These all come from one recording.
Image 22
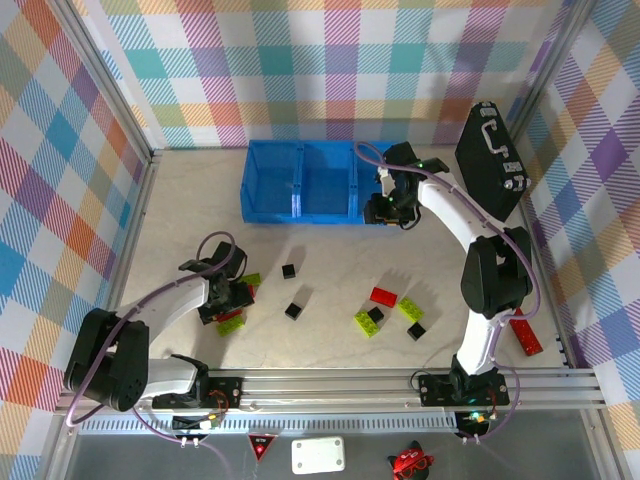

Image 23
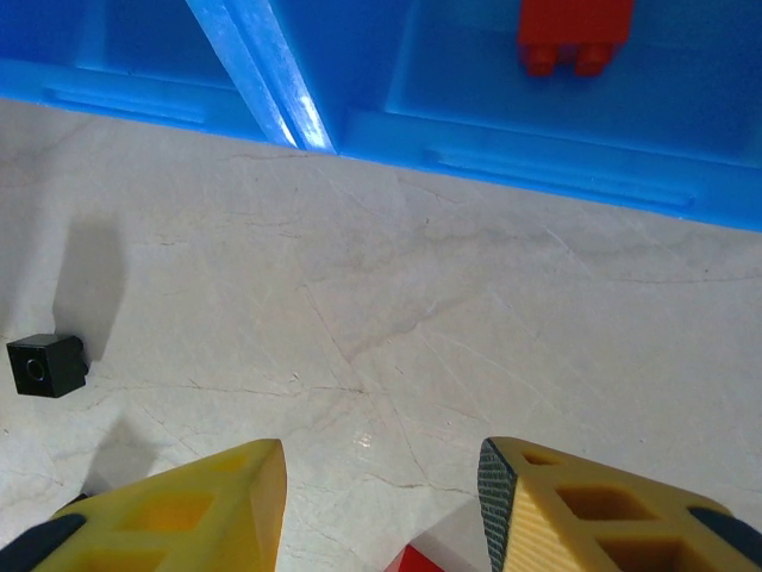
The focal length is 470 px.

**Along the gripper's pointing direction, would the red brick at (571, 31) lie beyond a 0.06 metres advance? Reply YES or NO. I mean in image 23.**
YES

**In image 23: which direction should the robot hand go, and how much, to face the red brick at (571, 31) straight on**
right: 0.058 metres, up: 0.080 metres

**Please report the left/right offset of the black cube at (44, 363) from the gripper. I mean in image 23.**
left: 0.187 metres

